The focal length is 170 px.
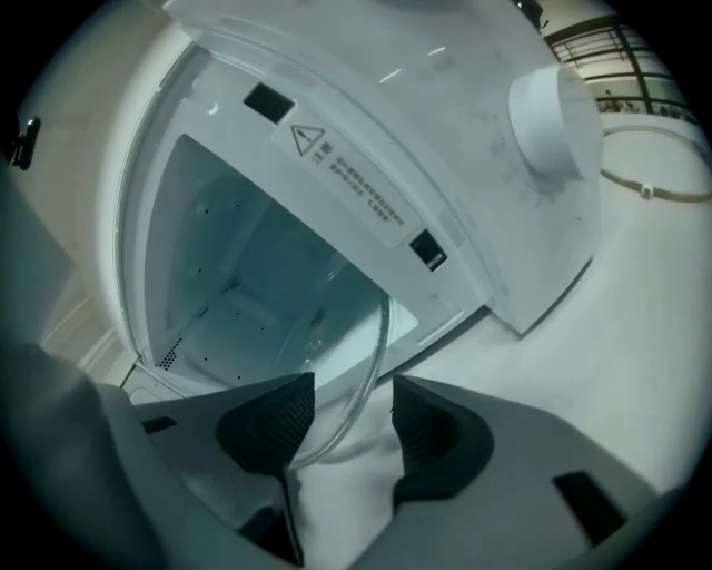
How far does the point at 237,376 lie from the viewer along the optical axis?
0.842ft

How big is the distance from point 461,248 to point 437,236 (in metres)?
0.02

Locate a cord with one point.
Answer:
[673,196]

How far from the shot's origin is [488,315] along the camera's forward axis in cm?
11.9

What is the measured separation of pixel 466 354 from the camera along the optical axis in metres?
0.12

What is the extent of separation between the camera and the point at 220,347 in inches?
10.33

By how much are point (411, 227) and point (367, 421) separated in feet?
0.55

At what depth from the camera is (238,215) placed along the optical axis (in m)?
0.23

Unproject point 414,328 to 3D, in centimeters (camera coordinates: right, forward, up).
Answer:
(4.3, 11.9, -2.7)

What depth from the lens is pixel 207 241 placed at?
19.8cm

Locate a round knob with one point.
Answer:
(551, 117)

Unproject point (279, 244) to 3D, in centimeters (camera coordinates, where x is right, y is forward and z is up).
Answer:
(-15.6, 31.7, 9.9)

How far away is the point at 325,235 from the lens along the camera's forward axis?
83 mm

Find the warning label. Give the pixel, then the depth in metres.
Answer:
(346, 178), 0.068 metres

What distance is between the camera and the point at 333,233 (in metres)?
0.08

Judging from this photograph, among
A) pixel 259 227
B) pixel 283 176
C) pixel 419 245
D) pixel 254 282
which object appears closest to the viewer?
pixel 283 176

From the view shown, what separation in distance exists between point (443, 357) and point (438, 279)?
0.255 ft

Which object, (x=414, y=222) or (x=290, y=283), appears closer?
(x=414, y=222)

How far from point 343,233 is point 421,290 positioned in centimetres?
5.9

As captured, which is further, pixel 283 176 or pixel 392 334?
pixel 392 334
